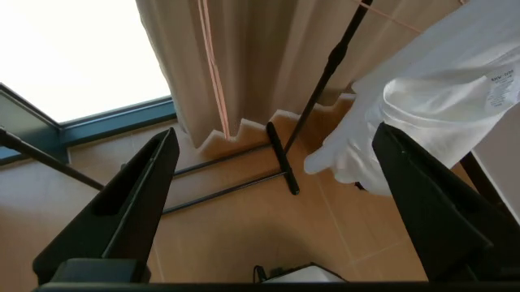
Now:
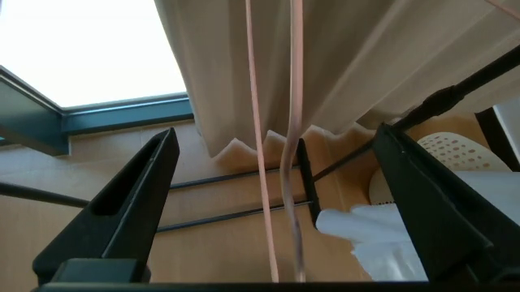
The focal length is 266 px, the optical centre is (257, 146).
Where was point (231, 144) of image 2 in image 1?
[211, 135]
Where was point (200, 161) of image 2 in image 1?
[187, 152]
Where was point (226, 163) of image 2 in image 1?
[209, 151]
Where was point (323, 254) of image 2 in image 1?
[302, 213]
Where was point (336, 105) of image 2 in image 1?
[292, 87]
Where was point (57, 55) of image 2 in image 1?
[54, 74]
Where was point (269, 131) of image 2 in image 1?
[242, 120]
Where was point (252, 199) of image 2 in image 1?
[235, 177]
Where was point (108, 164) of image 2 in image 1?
[106, 166]
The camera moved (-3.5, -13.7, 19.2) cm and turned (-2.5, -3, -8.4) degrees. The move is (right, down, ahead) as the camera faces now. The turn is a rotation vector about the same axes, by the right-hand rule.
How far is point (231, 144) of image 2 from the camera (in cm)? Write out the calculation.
In image 1: (211, 135)
Lens distortion: small
Corrected for the turn = (211, 135) rotated by (2.5, 3, 8.4) degrees = (228, 118)
Parallax in y = 118 − 144 = -26 px
Pixels from centre = 118 − 146 = -28 px
Depth = (focal length × move down − pixels from centre × move ahead) ÷ parallax = (266 × (-13.7) − (-28) × 19.2) ÷ (-26) = (-3644.2 − (-537.6)) ÷ (-26) = -3106.6 ÷ (-26) = 119.5 cm
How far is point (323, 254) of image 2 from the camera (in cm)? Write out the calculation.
In image 1: (302, 213)
Lens distortion: small
Corrected for the turn = (302, 213) rotated by (2.5, 3, 8.4) degrees = (306, 208)
Parallax in y = 208 − 254 = -46 px
Pixels from centre = 208 − 146 = 62 px
Depth = (focal length × move down − pixels from centre × move ahead) ÷ parallax = (266 × (-13.7) − 62 × 19.2) ÷ (-46) = (-3644.2 − 1190.4) ÷ (-46) = -4834.6 ÷ (-46) = 105.1 cm
